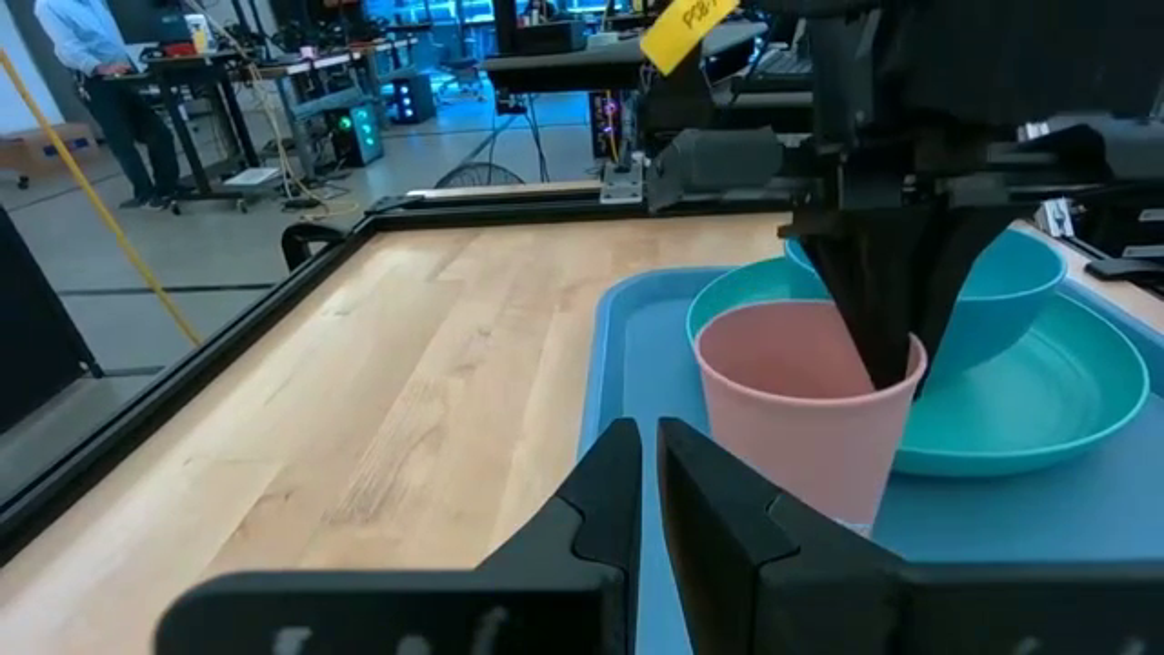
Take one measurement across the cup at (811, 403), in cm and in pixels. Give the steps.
Physical size ≈ 7.6 cm
Opposite edges: (697, 357), (899, 439)
Size in pixels = √((899 − 697)² + (439 − 357)²) = 218 px
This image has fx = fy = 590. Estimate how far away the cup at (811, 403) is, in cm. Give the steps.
Distance from the camera = focal length × physical size ÷ size in pixels = 590 × 7.6 ÷ 218 = 20.6 cm
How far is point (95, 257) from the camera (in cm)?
315.1
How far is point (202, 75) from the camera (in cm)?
341.1
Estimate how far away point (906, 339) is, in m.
0.219
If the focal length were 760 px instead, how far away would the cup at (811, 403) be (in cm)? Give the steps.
Distance from the camera = focal length × physical size ÷ size in pixels = 760 × 7.6 ÷ 218 = 26.5 cm
